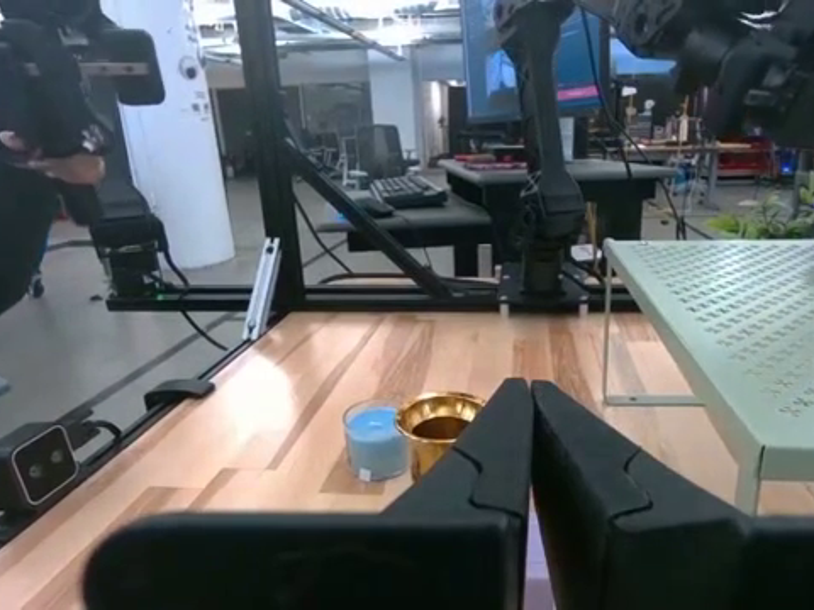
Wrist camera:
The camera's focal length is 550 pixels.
Depth aside, aligning with the gold holder located at (433, 421) needs a move of 2.7cm left and 4.8cm down.
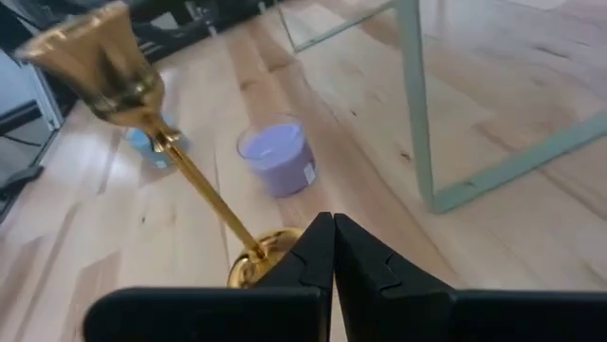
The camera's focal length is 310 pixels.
Depth aside, aligning with the gold holder located at (85, 50) needs a move of 7.3cm left and 5.8cm up.
